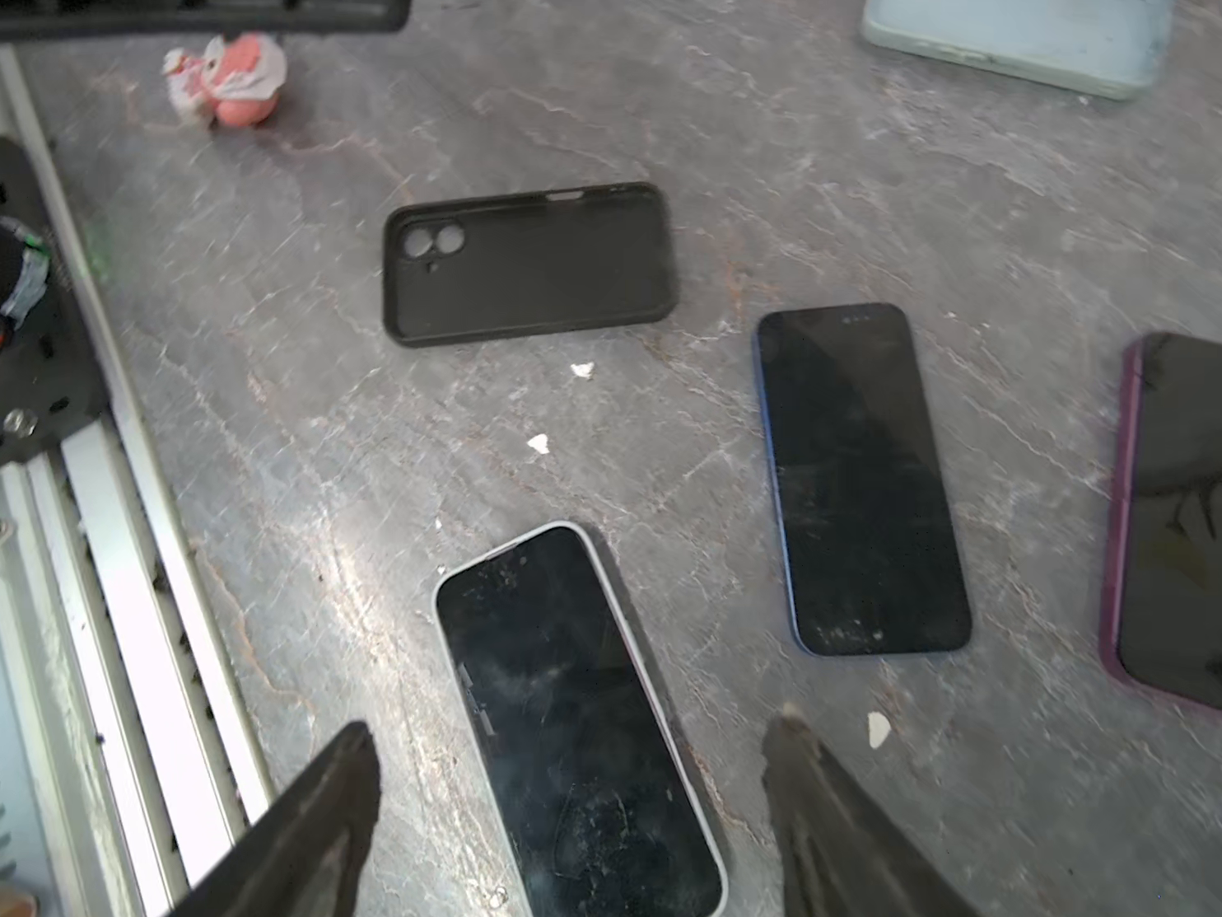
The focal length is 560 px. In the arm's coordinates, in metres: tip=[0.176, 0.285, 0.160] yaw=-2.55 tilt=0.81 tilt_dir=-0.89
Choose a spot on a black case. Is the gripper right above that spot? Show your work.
Black case: pixel (559, 263)
Where the gripper would land: (594, 693)
Gap right in the picture ~ -0.013 m
Gap up in the picture ~ 0.194 m
Picture right, in the arm's axes = (cos(yaw), sin(yaw)) = (cos(-2.55), sin(-2.55)) = (-0.830, -0.558)
Picture up, in the arm's axes = (-sin(yaw), cos(yaw)) = (0.558, -0.830)
Move = gap right * picture right + gap up * picture up = -0.013 * (-0.830, -0.558) + 0.194 * (0.558, -0.830) = (0.119, -0.154) m
Target = tip + move = (0.176, 0.285) + (0.119, -0.154) = (0.295, 0.131) m
Distance to move = sqrt(0.119**2 + (-0.154)**2) = 0.195 m
Lined up (within 0.02 m)? 0.195 >= 0.02, so no
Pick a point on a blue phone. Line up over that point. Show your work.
Blue phone: pixel (878, 596)
Where the gripper would land: (594, 693)
Gap right in the picture ~ 0.118 m
Gap up in the picture ~ 0.034 m
Picture right, in the arm's axes = (cos(yaw), sin(yaw)) = (cos(-2.55), sin(-2.55)) = (-0.830, -0.558)
Picture up, in the arm's axes = (-sin(yaw), cos(yaw)) = (0.558, -0.830)
Move = gap right * picture right + gap up * picture up = 0.118 * (-0.830, -0.558) + 0.034 * (0.558, -0.830) = (-0.079, -0.094) m
Target = tip + move = (0.176, 0.285) + (-0.079, -0.094) = (0.097, 0.191) m
Distance to move = sqrt((-0.079)**2 + (-0.094)**2) = 0.123 m
Lined up to begin with (within 0.02 m)? 0.123 >= 0.02, so no
